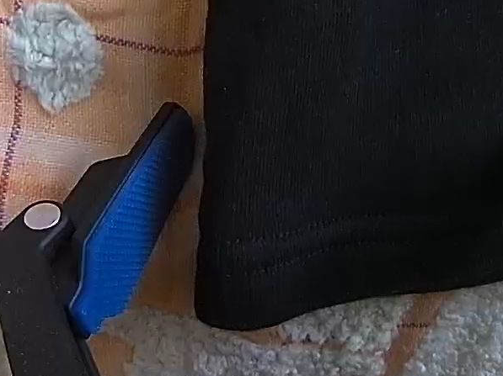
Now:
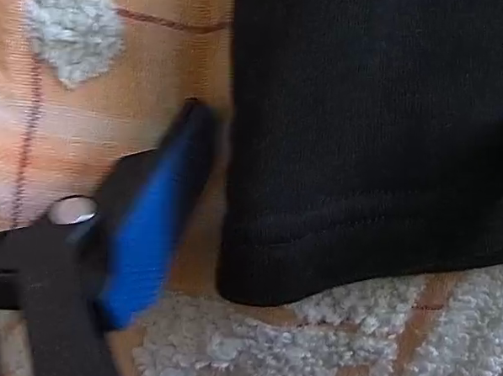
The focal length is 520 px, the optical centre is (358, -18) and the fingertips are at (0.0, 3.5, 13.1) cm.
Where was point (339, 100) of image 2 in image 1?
[314, 126]
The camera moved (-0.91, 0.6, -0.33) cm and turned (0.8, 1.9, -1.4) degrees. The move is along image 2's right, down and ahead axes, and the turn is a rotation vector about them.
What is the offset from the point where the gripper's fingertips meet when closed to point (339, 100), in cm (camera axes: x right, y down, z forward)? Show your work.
In image 1: (314, 126)
Lens distortion: small
With the camera's turn undone = (314, 126) rotated by (-0.8, -1.9, 1.4) degrees = (293, 133)
Parallax in x = 293 - 339 = -46 px
Pixels from centre = 293 - 358 = -65 px
Depth = (focal length · move right - pixels from centre · move ahead) / parallax = (520 · (-0.91) - (-65) · (-0.33)) / (-46) = (-473.2 - 21.45) / (-46) = -494.65 / (-46) = 10.8 cm
Right of the camera = (x - centre x) · depth / focal length = (339 - 358) · 10.8 / 520 = -0.4 cm
Down from the camera = (y - centre y) · depth / focal length = (100 - (-18)) · 10.8 / 520 = 2.5 cm
Offset = (right, down, depth) - fingertips = (-0.4, 2.5, 10.8) - (0.0, 3.5, 13.1) = (-0.4, -1.0, -2.3) cm
Between the fingers? maybe
